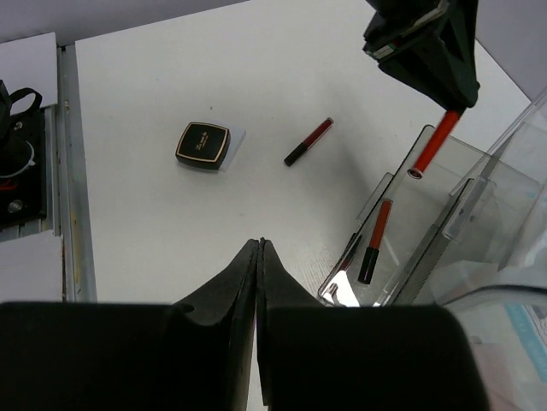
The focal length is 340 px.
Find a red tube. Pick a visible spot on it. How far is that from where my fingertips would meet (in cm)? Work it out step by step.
Where the fingertips would meet: at (259, 248), depth ≈ 14.9 cm
Red tube: at (450, 119), depth ≈ 28.6 cm
Forward = object depth - fingertip depth = 28.6 - 14.9 = 13.7 cm
Right of the fingertips ≈ 15.9 cm
Down from the fingertips ≈ -9.5 cm
Straight-line distance = √(forward² + right² + down²) = √(13.7² + 15.9² + (-9.5)²) = 23.0 cm
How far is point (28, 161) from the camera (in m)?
0.487
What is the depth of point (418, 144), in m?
0.383
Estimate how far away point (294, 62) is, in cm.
58.6
